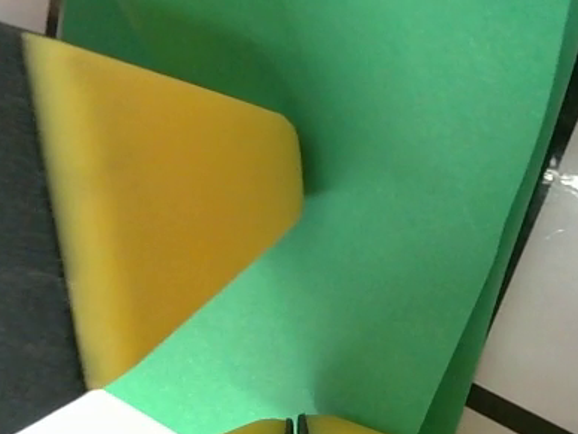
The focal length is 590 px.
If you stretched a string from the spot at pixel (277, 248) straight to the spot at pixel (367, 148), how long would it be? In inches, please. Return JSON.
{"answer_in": 0.9}
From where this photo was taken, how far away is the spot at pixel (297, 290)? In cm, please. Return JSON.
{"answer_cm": 9.6}
